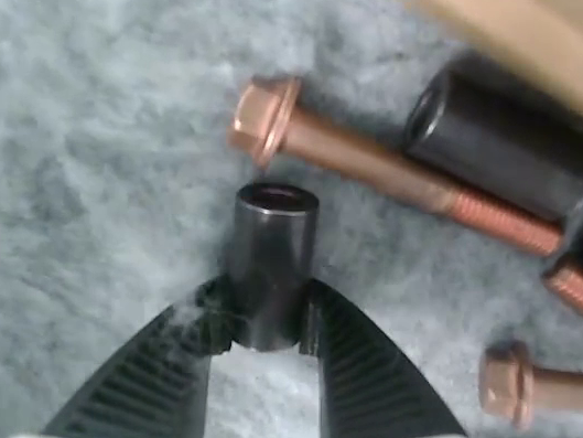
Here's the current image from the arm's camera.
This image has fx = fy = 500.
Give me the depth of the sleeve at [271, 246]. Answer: About 10.5 centimeters.
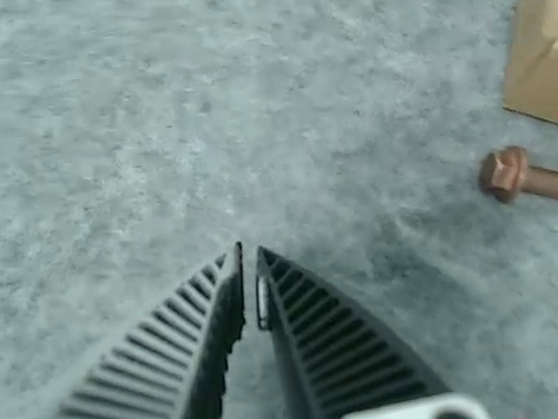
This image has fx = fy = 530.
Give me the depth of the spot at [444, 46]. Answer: About 20.6 centimeters.
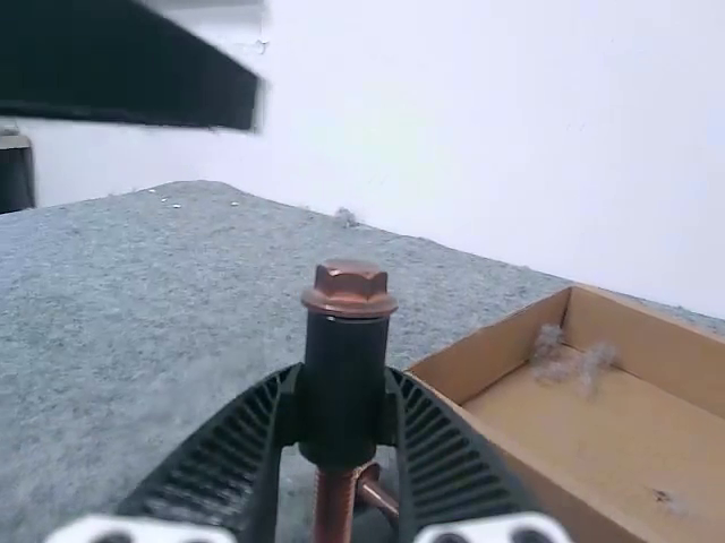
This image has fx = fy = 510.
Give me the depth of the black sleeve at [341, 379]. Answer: About 11.4 centimeters.
